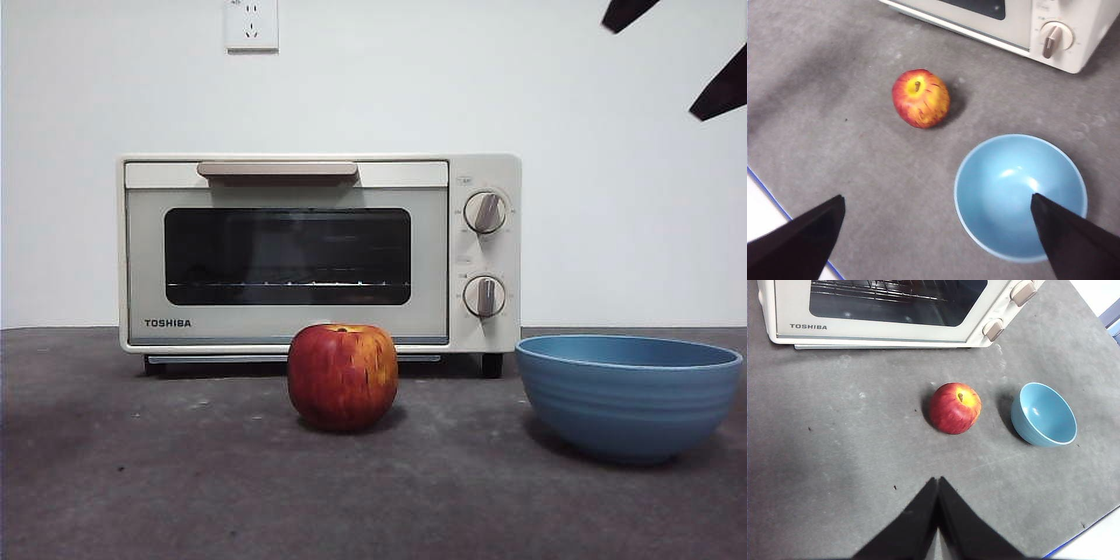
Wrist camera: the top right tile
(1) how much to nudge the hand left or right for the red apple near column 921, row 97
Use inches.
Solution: 0.8 inches to the left
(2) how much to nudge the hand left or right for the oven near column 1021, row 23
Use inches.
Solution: 3.8 inches to the right
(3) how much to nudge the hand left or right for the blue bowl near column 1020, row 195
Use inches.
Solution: 3.6 inches to the right
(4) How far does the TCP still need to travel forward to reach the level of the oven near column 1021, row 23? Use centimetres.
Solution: 23.2 centimetres
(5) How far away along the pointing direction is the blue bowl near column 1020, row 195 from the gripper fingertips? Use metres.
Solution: 0.152 metres
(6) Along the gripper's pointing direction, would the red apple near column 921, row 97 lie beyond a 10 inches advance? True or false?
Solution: false
